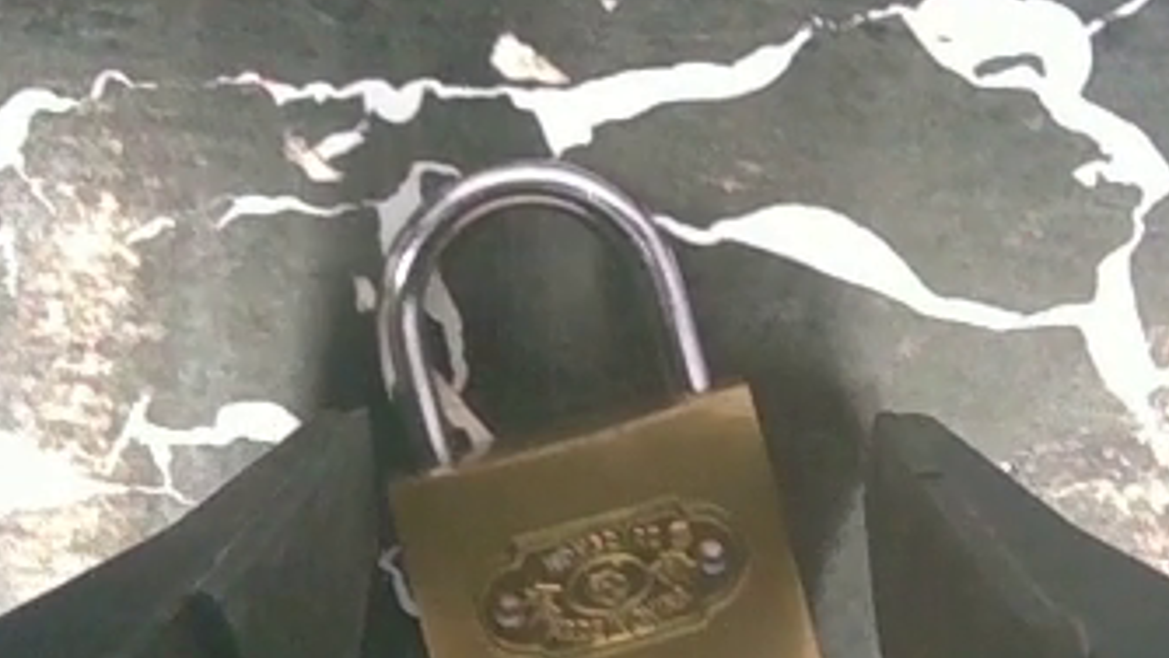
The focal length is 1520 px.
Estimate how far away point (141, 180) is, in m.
0.151
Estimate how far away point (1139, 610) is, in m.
0.091
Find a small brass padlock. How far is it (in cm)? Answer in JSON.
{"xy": [593, 544], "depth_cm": 14.6}
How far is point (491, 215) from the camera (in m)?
0.154
